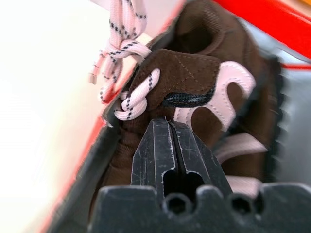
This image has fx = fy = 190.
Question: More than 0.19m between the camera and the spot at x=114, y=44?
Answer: No.

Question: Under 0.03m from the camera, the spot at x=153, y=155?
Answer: No.

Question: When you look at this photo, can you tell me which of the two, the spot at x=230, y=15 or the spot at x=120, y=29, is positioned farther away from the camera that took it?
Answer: The spot at x=230, y=15 is the more distant one.

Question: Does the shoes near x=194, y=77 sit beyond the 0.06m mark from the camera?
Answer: Yes.

